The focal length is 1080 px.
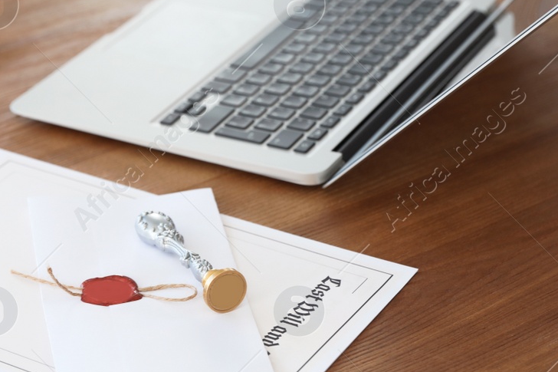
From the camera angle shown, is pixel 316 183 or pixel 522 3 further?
pixel 522 3

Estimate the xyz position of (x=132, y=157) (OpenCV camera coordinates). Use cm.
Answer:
(-12, -2, 87)

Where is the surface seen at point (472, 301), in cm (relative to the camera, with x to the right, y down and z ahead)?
(13, 8, 73)

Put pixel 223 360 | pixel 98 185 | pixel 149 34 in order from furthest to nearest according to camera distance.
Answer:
pixel 149 34, pixel 98 185, pixel 223 360

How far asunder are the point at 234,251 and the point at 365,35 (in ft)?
1.04

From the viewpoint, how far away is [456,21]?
3.37 ft

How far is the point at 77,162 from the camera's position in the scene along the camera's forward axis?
0.87 m

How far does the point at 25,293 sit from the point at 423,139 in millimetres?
368

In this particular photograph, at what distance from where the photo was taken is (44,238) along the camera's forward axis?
2.52ft

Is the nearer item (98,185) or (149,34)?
(98,185)

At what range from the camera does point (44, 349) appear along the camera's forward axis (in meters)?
0.67

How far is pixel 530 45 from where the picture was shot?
1.06m

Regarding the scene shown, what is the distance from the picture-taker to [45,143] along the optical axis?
0.89 meters

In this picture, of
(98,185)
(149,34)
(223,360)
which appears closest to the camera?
(223,360)

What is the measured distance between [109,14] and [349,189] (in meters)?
0.37

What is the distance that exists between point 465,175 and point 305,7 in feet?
0.91

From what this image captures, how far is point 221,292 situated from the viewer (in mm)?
696

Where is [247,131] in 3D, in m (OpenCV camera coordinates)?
(-0.03, -0.04, 0.87)

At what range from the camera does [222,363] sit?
0.66 m

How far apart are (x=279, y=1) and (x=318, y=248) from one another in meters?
0.37

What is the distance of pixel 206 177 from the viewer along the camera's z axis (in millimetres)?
852

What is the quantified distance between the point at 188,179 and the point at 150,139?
2.3 inches
